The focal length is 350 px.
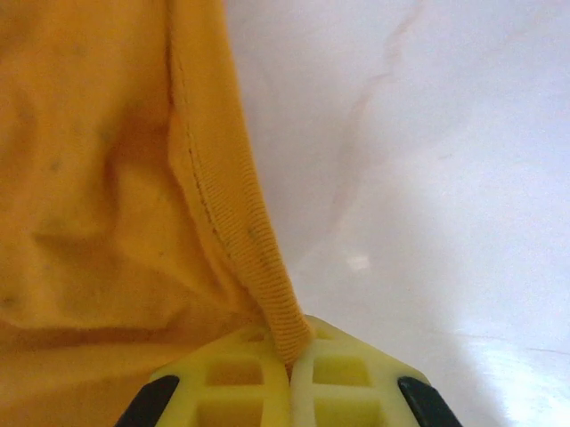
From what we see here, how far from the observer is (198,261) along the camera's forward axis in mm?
122

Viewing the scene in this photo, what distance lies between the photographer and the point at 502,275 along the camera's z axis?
162mm

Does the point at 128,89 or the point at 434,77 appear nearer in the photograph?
the point at 128,89

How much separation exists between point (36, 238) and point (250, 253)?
3.09 inches

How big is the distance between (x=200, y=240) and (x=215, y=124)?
0.134ft

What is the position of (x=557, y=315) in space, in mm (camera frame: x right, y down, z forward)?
(138, 51, 174)

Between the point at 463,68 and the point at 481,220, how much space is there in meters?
0.064

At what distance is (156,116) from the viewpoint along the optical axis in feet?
0.375

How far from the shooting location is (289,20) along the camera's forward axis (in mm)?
118

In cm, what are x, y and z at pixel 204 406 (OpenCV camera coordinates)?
(-1.3, 3.3, 5.9)

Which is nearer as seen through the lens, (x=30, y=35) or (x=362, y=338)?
(x=30, y=35)

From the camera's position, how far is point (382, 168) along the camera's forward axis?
0.137 m

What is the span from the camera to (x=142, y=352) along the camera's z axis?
0.128 m

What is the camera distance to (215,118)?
104mm

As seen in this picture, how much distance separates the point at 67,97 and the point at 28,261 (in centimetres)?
5.5

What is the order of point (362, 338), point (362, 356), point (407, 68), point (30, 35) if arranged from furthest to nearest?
point (362, 338) → point (407, 68) → point (30, 35) → point (362, 356)

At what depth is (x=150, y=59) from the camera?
0.356 ft

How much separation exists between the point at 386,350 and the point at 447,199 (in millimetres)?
73

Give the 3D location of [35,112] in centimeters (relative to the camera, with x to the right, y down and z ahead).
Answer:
(-7.7, -3.1, 10.7)

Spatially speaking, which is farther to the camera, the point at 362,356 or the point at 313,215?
the point at 313,215

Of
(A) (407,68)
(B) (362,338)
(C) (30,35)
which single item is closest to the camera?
(C) (30,35)

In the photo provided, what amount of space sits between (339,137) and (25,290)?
121mm

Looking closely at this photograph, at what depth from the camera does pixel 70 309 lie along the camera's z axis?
0.390 feet
